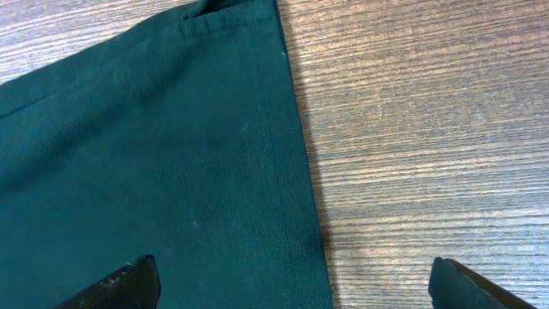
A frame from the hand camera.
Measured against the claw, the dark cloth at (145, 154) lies left.
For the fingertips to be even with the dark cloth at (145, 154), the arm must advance 83 millimeters.
